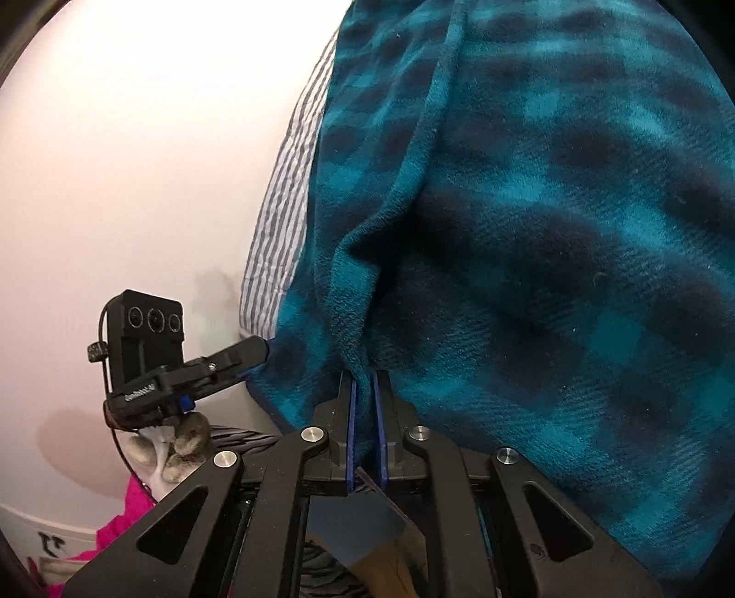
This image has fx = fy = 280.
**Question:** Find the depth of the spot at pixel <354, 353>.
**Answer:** It's about 5 in away.

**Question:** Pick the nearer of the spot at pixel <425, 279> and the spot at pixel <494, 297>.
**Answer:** the spot at pixel <494, 297>

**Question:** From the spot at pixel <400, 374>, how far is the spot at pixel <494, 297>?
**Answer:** That's roughly 2 in.

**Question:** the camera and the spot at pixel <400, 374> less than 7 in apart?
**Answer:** Yes.

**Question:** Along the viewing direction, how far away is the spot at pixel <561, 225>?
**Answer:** 3 in, roughly.

